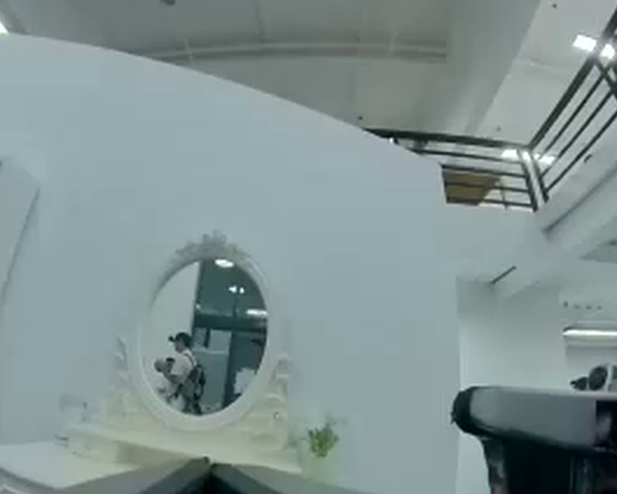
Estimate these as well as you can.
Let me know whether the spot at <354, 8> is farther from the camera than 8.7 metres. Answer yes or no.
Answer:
No.
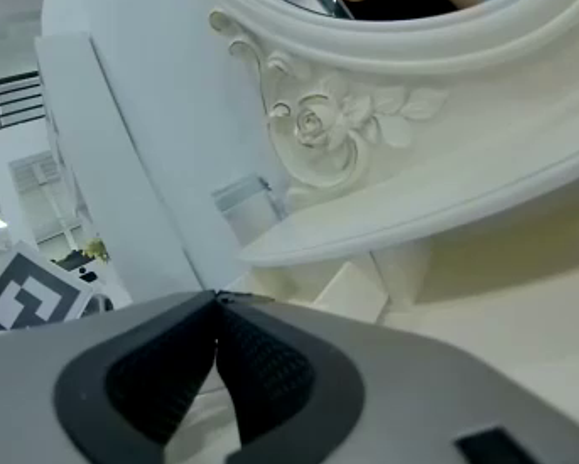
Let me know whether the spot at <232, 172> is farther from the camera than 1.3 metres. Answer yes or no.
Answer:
No.
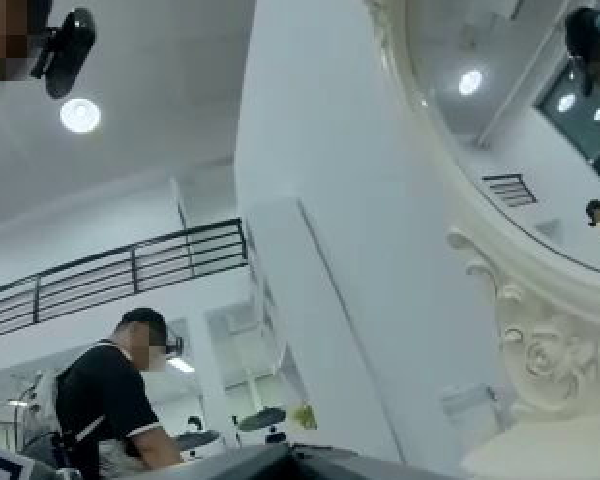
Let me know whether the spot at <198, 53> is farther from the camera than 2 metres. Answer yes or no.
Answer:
Yes.
